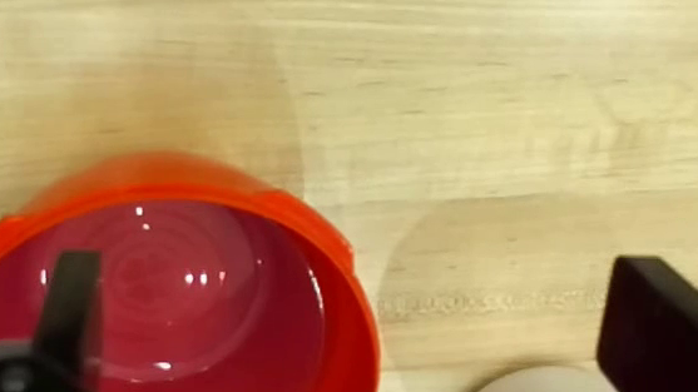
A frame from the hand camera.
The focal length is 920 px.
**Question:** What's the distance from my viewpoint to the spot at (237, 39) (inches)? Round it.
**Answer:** 13 inches

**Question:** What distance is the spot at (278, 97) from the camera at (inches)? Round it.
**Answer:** 13 inches

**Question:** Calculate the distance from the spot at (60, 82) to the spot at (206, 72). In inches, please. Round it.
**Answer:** 2 inches

